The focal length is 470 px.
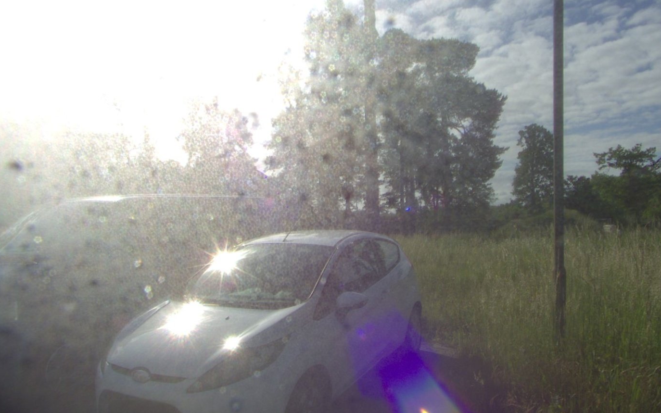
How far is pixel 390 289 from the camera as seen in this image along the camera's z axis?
15.2ft

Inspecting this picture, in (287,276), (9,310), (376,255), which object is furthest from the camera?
(287,276)

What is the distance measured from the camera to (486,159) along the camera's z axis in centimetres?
4667

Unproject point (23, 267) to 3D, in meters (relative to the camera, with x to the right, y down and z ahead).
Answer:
(-2.77, 0.53, 4.10)

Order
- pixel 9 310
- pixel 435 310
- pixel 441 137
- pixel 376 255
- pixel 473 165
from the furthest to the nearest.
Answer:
pixel 441 137
pixel 473 165
pixel 435 310
pixel 376 255
pixel 9 310

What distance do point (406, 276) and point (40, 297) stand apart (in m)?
3.56

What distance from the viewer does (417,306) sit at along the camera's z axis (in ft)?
17.8

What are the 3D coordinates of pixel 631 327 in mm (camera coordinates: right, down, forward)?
(2548, 987, 4091)

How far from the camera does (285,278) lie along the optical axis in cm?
521

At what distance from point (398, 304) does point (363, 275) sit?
0.89 m

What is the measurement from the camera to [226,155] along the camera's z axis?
202 ft

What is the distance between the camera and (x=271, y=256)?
17.2ft

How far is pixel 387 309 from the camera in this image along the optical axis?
4484 mm

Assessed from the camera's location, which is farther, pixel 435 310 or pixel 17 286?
pixel 435 310

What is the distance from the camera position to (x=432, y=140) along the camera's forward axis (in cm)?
4498

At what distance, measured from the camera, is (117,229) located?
5994 mm

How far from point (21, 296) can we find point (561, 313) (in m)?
4.36

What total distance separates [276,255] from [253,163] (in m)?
57.7

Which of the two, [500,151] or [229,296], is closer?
[229,296]

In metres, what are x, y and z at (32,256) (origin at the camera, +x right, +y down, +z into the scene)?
(-2.79, 0.45, 4.28)

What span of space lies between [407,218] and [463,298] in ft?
150

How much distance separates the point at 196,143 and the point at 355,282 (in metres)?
66.3
